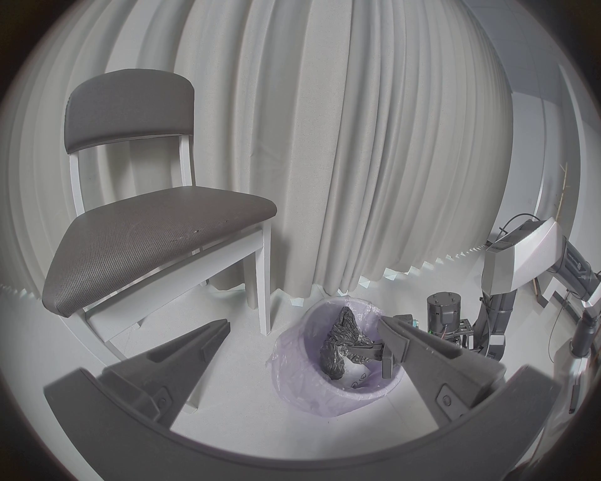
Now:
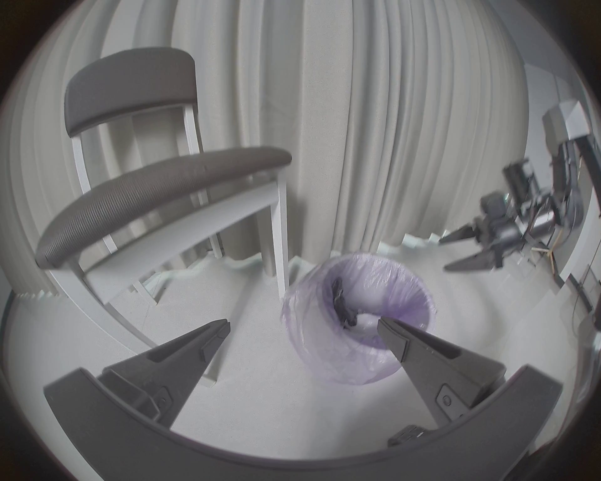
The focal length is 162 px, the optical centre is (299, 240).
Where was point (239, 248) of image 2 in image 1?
[223, 278]
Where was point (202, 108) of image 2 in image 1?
[198, 140]
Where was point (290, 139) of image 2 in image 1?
[278, 182]
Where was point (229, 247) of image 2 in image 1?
[214, 277]
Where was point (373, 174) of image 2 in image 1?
[355, 217]
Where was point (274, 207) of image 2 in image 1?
[258, 251]
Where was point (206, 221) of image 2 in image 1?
[196, 272]
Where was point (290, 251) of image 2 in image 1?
[272, 286]
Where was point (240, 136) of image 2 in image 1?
[232, 174]
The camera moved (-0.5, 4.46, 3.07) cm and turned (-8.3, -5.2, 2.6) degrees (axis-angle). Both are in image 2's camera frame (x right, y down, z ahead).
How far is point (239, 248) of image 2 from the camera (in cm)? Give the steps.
Same point in image 1: (223, 278)
Lens distortion: small
Without the rotation = (223, 278) rotated by (8.3, 5.2, -2.6) degrees = (243, 256)
Shift in y = 256 - 248 = 8 px, too small to triangulate
Estimated depth: about 61.0 cm
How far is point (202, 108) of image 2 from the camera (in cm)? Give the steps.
Same point in image 1: (198, 140)
Lens distortion: too large to triangulate
Estimated depth: about 34.0 cm
